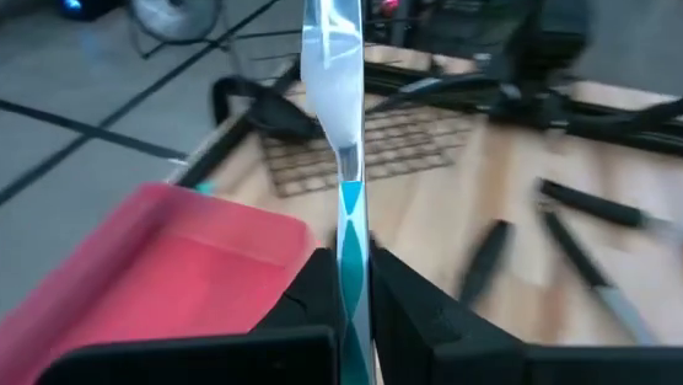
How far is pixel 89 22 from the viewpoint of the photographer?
2.93 metres

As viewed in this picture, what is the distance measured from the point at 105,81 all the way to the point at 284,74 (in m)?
2.14

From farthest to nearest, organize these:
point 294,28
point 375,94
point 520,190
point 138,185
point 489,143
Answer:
point 294,28 → point 138,185 → point 375,94 → point 489,143 → point 520,190

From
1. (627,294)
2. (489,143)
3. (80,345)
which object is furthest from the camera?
(489,143)

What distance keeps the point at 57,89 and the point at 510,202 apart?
2587 millimetres

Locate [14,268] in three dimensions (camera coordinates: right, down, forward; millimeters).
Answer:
(-1139, 265, 1328)

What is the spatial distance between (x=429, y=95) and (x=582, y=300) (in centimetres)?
37.6

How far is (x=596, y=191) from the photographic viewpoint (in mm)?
517

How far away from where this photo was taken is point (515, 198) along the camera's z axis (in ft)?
1.65

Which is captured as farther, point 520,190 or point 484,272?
point 520,190

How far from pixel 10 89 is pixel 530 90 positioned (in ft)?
8.96

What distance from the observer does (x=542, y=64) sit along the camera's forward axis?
0.55 m

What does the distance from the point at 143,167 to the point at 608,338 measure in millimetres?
1809

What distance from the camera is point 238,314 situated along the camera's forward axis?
37.4 centimetres

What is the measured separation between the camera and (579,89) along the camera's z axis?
0.67 m

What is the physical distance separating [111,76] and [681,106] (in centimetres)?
263.3

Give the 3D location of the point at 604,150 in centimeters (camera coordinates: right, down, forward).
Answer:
(37.9, -6.0, 58.1)

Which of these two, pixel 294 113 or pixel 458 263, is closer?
pixel 458 263

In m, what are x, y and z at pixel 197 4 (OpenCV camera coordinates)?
(-0.929, -1.209, 2.536)

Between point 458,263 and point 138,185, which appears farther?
point 138,185

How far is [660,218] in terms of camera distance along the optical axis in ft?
1.59

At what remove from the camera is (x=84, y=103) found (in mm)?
2110

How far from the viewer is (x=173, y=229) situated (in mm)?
427
